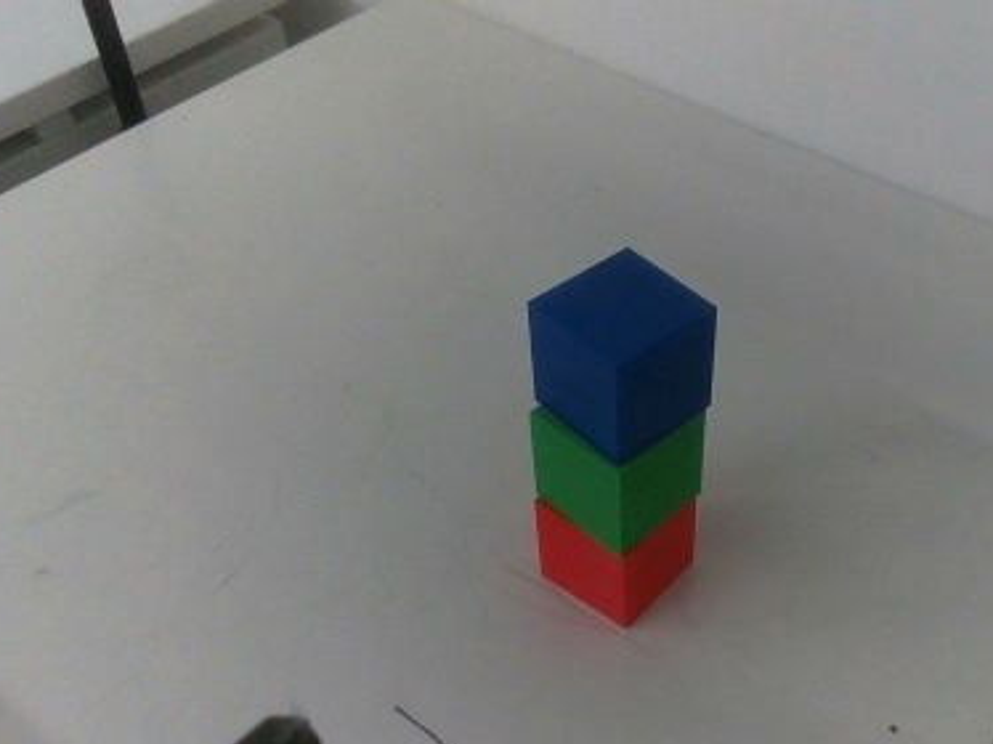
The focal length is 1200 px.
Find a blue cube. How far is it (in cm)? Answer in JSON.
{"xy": [622, 322], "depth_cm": 41.6}
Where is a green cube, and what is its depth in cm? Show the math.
Position in the image: (609, 495)
Endpoints: (537, 478), (698, 486)
Span in the image = √((698 - 537)² + (486 - 478)²) = 161 px
Real span ≈ 6.7 cm
Distance = focal length · real span / span in the image = 1200 · 6.7 / 161 = 49.9 cm
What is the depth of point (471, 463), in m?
0.585
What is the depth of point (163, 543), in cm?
55.6
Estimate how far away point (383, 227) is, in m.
0.721
